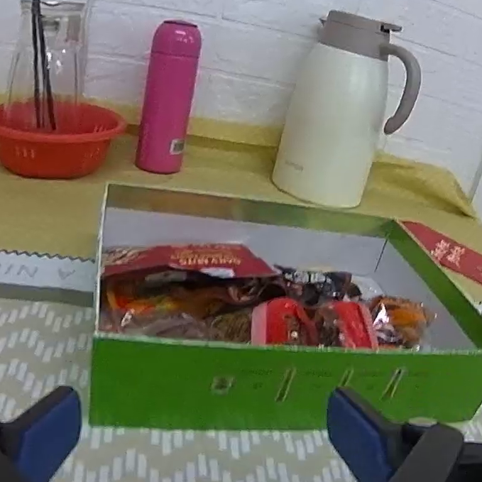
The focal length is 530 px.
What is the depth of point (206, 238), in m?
0.480
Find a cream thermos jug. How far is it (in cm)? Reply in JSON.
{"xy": [336, 116], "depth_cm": 65.4}
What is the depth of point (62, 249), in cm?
47.0
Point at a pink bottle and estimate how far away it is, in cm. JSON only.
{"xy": [169, 96], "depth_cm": 64.8}
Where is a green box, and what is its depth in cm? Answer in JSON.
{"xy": [293, 382], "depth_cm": 30.3}
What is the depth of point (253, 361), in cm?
28.9
